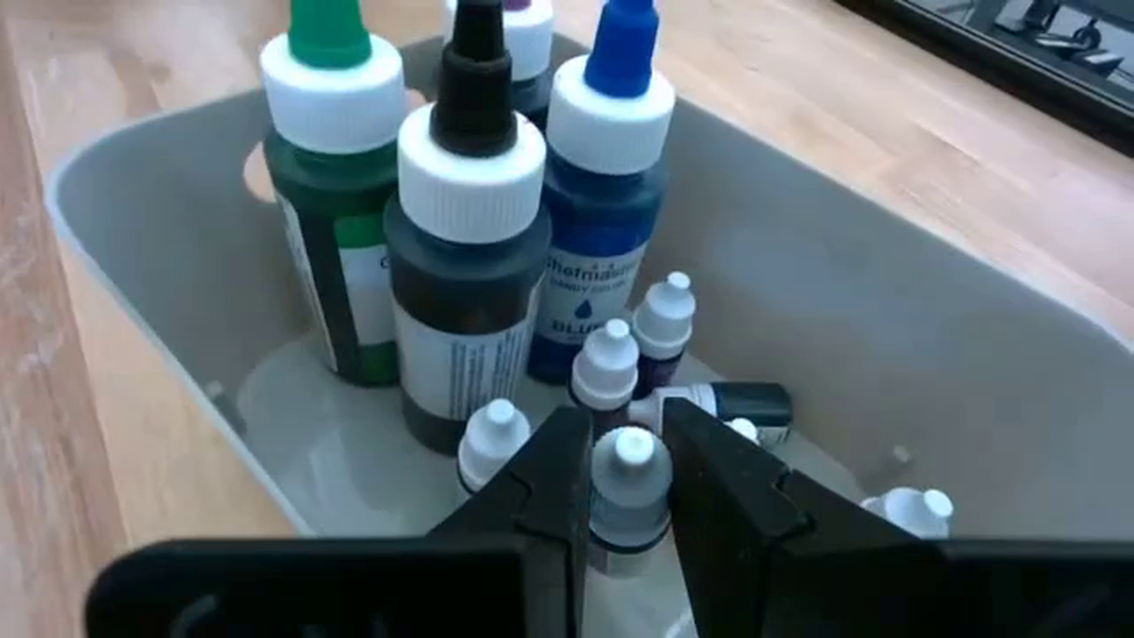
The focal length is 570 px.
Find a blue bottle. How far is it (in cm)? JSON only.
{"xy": [612, 96], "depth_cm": 12.0}
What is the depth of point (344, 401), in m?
0.171
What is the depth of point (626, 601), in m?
0.146
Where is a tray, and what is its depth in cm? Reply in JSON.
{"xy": [959, 381], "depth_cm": 13.6}
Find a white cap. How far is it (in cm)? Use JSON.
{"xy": [608, 132], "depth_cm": 12.0}
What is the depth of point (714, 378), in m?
0.194
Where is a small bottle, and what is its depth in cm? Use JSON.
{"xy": [663, 316], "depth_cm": 15.5}
